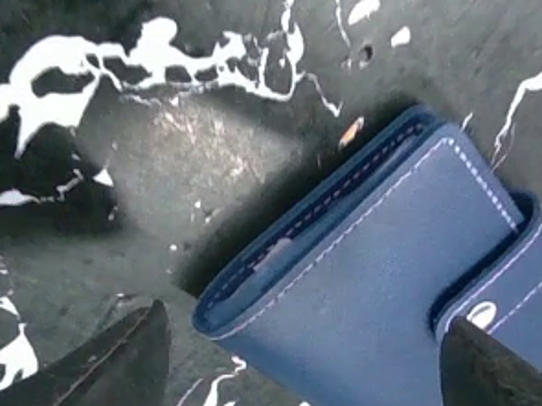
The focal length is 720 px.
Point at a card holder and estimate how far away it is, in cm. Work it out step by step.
Location: (342, 302)
Edges: (299, 394), (532, 194)
Size in pixels = sqrt((532 - 299)^2 + (394 - 194)^2) = 307 px
Actual size ≈ 7.9 cm
Distance = focal length * actual size / size in pixels = 720 * 7.9 / 307 = 18.5 cm
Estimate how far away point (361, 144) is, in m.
0.17
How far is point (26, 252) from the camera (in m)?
0.16
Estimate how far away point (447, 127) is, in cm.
16.0
